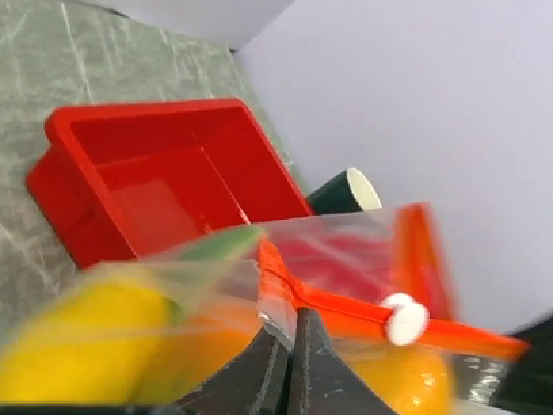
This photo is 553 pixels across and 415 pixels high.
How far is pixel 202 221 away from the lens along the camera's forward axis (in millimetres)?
594

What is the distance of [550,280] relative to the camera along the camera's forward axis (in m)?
0.756

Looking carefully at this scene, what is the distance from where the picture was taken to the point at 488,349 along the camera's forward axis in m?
0.200

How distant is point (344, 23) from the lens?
2.759 feet

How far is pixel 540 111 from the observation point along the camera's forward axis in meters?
0.734

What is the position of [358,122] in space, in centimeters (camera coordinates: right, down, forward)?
(13.2, -13.4, 85.4)

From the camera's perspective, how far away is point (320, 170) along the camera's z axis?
894 mm

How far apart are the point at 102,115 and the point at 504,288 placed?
2.072ft

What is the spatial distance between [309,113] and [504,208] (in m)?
0.345

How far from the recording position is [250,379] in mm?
91

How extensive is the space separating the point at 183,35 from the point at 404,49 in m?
0.325

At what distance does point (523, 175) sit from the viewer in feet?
2.473

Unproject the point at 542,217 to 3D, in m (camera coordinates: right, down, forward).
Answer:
(0.391, 0.014, 0.750)

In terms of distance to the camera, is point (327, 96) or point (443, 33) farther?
point (327, 96)

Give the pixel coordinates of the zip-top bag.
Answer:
(335, 259)

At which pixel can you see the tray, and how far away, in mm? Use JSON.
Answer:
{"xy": [144, 178], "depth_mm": 559}

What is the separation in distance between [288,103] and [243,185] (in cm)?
29.4

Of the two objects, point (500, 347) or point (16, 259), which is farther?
point (16, 259)
